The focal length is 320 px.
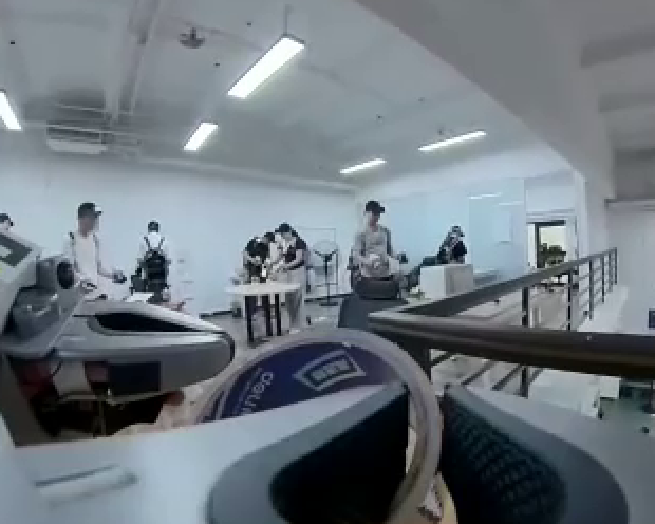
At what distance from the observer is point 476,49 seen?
49.92 inches

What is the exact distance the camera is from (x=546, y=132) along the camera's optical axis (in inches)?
86.76

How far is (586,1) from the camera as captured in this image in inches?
77.96

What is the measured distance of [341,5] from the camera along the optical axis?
284.1 cm

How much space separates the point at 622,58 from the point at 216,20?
498.8 centimetres

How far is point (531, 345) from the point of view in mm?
590

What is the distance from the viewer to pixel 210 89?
4.689 m

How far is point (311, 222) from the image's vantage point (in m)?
7.202

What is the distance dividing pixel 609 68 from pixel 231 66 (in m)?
5.321

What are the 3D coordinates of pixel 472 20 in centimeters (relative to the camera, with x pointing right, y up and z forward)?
(62.8, 119.1, 119.5)

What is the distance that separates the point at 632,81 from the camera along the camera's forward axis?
2865 millimetres

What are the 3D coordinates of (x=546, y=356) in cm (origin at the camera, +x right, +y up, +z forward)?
(45.1, -21.4, 56.1)

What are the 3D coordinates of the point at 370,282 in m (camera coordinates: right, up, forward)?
(0.290, -0.139, 2.196)

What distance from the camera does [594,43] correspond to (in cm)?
256.2
